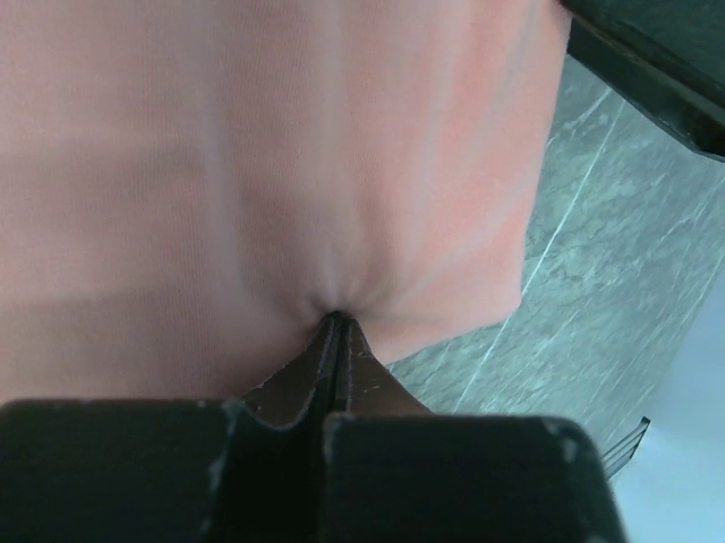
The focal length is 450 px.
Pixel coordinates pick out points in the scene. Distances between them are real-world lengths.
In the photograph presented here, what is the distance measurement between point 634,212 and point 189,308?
0.28m

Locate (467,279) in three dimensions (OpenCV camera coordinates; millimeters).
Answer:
(43, 2, 180)

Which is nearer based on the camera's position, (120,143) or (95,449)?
(95,449)

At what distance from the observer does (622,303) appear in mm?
348

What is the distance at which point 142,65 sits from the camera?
0.09 meters

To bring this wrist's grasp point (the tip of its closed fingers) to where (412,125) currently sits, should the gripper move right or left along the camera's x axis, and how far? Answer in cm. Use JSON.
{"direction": "right", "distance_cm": 2.2}

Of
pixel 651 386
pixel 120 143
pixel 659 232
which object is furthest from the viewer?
pixel 651 386

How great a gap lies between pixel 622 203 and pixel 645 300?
0.15m

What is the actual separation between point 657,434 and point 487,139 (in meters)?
0.67

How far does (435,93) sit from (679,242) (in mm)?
338

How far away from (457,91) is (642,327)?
37.4cm

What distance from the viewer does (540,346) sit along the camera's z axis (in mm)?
288

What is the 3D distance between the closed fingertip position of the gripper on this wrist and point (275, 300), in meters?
0.03

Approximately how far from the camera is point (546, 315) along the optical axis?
10.72 inches

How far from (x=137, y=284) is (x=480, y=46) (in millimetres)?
123

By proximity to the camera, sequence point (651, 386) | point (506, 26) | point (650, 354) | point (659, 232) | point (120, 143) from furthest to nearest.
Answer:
point (651, 386) > point (650, 354) > point (659, 232) > point (506, 26) > point (120, 143)

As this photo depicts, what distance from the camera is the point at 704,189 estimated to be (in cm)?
35.0

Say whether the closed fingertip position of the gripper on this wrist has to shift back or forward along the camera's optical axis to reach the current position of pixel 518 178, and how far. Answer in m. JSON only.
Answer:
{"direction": "forward", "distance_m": 0.023}

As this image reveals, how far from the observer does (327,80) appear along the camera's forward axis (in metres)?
0.12

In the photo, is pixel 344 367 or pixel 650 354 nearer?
pixel 344 367

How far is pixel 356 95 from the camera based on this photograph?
0.12 metres

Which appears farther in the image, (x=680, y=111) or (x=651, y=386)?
(x=651, y=386)

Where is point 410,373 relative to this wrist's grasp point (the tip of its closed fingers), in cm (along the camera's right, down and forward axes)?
(2.9, 2.9, 6.0)

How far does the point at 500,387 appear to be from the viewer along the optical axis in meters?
0.28

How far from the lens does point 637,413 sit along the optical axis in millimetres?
570

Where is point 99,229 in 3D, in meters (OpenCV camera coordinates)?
(-0.061, -0.011, 0.103)

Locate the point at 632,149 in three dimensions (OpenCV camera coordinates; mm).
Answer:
(154, -71, 248)
